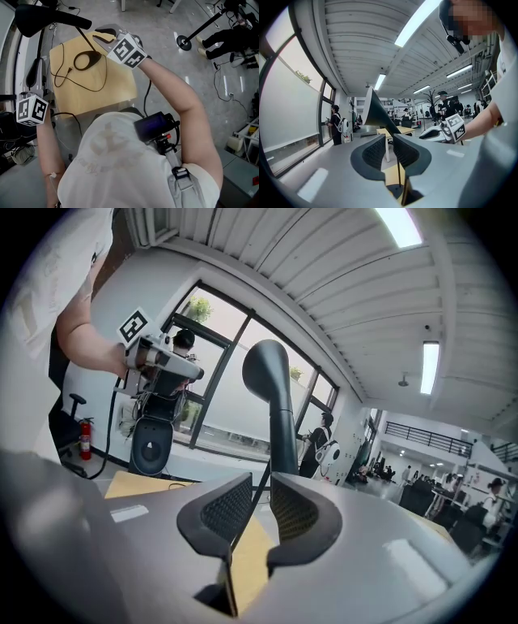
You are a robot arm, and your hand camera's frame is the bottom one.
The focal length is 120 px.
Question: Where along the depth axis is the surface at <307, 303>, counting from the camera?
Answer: 52.2 in

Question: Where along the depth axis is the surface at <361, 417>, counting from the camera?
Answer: 125.4 in

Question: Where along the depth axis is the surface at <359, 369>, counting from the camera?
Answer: 83.5 in

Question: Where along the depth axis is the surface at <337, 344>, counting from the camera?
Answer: 72.2 in

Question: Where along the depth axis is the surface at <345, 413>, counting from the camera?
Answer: 103.4 in

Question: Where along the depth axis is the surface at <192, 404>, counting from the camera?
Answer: 58.8 in

